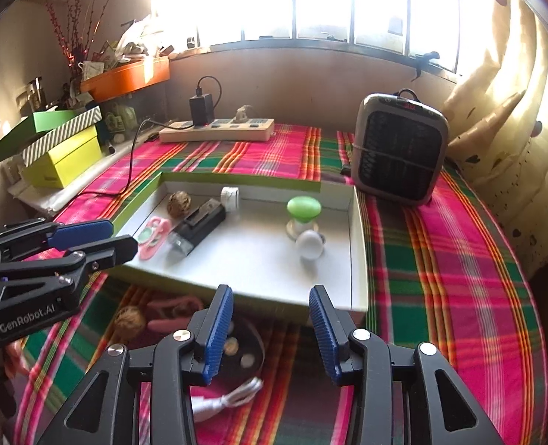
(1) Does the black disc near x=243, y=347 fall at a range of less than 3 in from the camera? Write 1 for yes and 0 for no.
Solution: 0
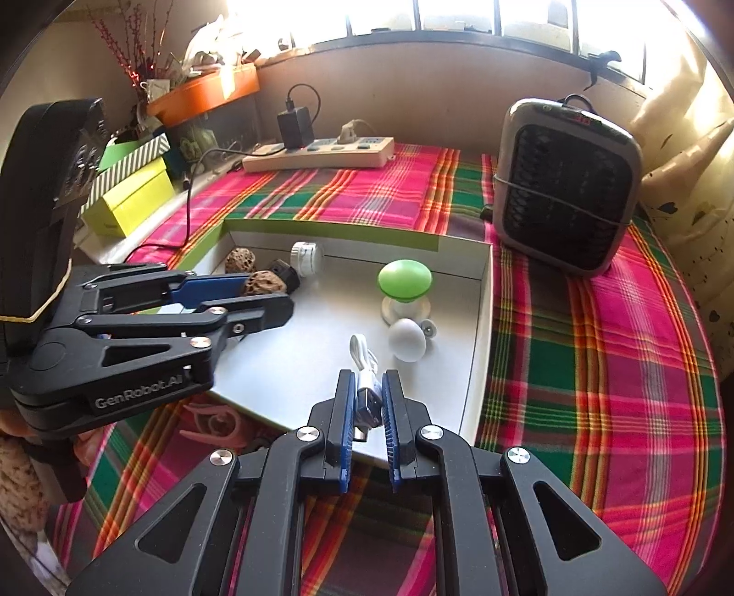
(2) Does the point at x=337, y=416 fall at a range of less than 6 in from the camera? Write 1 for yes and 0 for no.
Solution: 1
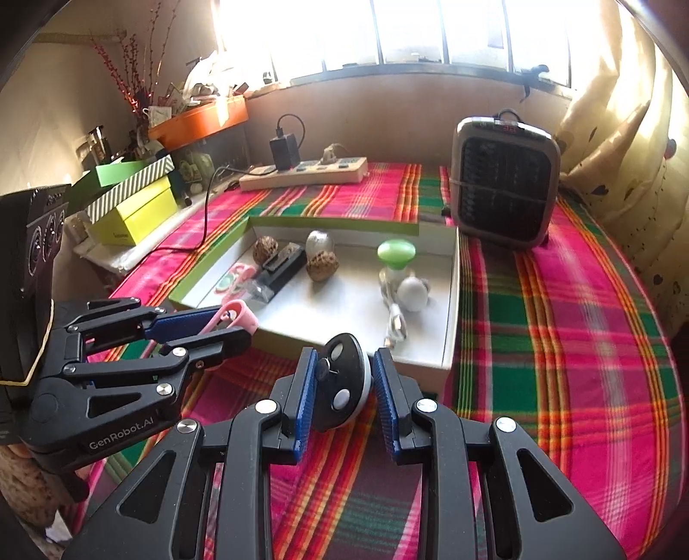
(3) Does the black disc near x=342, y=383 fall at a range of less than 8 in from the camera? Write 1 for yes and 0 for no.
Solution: 1
